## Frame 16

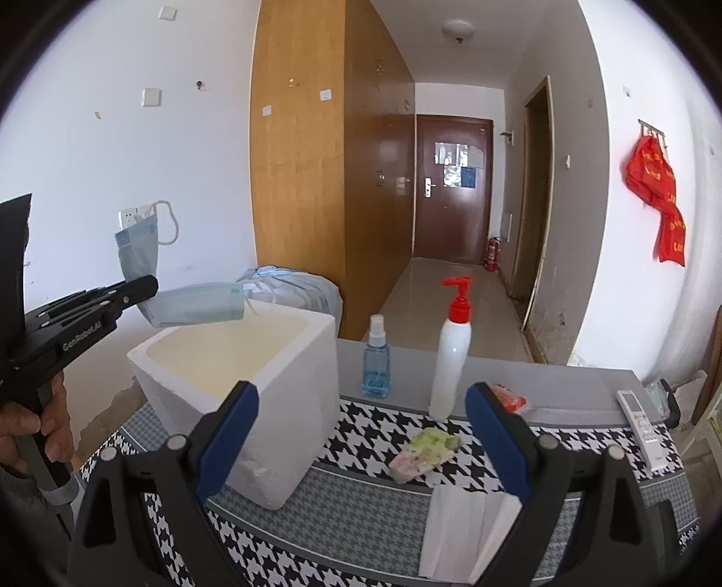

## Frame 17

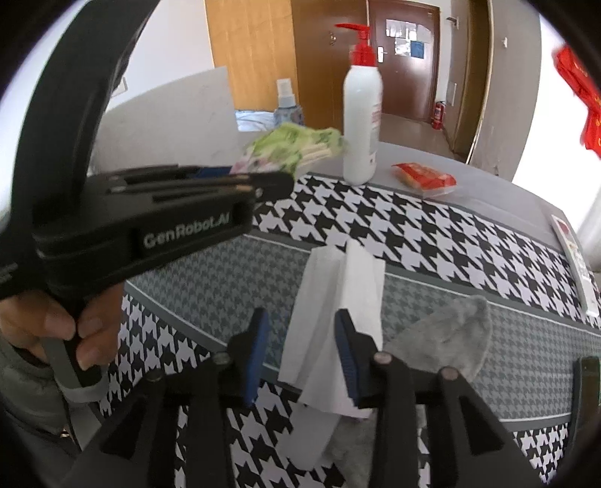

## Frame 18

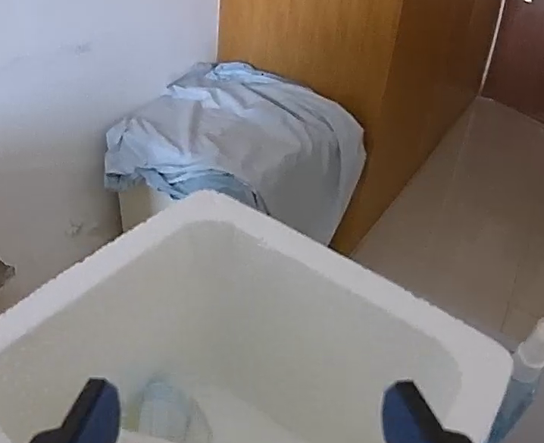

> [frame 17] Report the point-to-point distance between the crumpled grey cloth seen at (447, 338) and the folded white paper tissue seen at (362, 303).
Close to 0.072 m.
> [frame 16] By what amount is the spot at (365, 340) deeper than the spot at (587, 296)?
0.928 m behind.
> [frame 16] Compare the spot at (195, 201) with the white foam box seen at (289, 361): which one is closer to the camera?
The closer one is the white foam box seen at (289, 361).
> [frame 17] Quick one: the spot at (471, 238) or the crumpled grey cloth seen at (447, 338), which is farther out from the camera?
That's the spot at (471, 238).
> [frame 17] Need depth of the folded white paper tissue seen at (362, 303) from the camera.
Its depth is about 0.141 m.
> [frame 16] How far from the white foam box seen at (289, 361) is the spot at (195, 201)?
~1.225 m
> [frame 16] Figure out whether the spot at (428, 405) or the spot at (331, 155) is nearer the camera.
Pretty sure it's the spot at (428, 405).
